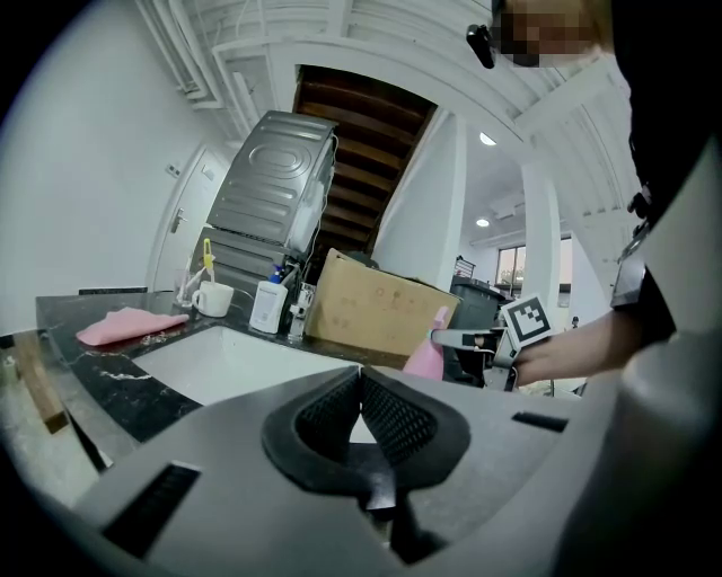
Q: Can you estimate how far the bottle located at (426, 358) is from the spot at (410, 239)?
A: Approx. 1.283 meters
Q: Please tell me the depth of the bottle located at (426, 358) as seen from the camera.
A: Approx. 0.287 meters
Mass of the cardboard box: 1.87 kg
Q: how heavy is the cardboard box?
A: The cardboard box has a mass of 1.87 kg.
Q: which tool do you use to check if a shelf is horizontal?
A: A spirit level
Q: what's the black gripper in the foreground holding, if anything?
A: It isn't holding anything.
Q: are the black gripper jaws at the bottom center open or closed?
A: They're closed, with the tips together.
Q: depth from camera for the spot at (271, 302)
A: Approx. 0.452 meters
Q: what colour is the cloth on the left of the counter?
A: Pink
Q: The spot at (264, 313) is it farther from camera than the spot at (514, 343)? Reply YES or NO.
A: YES
